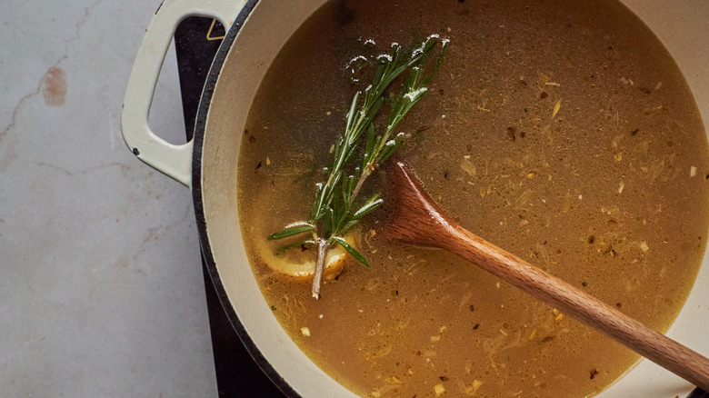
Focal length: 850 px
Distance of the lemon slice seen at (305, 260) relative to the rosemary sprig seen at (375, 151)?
2.8 inches
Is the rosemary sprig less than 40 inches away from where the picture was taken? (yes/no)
Yes
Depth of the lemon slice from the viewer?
18.3 inches
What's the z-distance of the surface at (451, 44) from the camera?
18.1 inches
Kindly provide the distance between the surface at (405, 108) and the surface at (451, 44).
1.8 inches
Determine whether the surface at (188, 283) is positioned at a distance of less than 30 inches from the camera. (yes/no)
Yes
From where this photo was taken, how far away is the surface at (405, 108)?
17.7 inches
